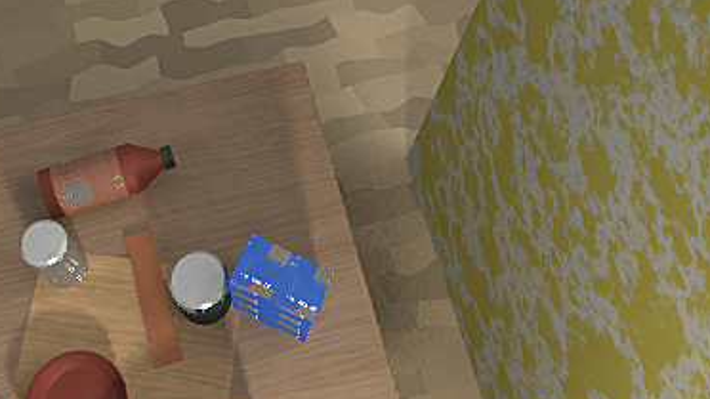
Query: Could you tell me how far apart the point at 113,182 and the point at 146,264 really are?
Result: 111 mm.
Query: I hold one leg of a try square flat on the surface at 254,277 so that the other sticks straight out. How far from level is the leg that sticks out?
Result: 89 deg.
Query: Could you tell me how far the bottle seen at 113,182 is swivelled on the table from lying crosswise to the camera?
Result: 20 deg.
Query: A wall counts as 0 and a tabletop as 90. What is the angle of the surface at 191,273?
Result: 90 deg.
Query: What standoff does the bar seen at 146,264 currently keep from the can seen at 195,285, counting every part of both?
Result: 10 mm.
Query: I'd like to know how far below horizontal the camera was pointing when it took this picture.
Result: 73 deg.
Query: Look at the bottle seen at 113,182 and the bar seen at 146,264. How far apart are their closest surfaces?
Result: 48 mm.
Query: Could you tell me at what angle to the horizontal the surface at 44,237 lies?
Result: 0 deg.
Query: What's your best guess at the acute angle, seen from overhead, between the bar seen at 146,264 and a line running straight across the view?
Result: 72 deg.
